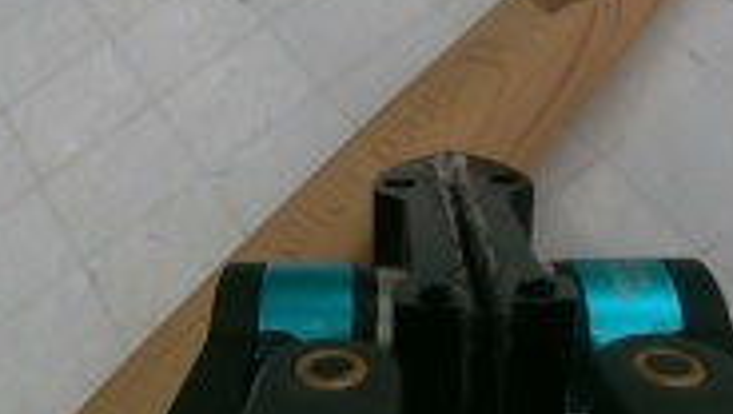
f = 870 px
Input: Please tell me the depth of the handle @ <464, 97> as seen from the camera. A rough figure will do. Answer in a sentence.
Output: From the lens, the handle @ <464, 97> is about 0.10 m away.
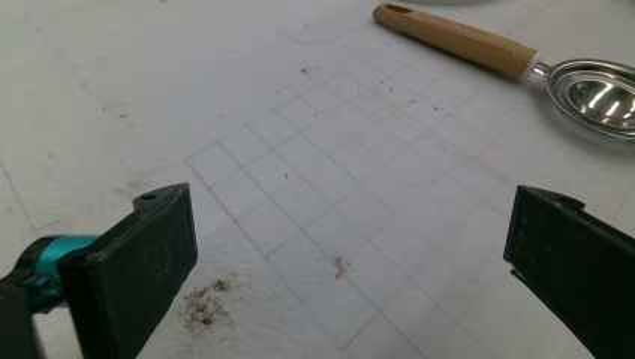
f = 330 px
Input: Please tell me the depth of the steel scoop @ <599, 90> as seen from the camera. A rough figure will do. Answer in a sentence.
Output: From the lens, the steel scoop @ <599, 90> is about 0.20 m away.
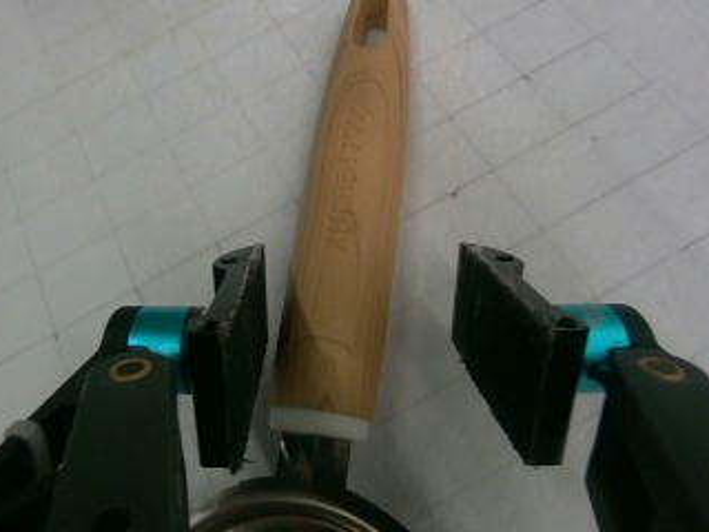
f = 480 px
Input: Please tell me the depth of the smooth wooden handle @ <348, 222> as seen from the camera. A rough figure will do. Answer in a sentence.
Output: From the lens, the smooth wooden handle @ <348, 222> is about 0.10 m away.
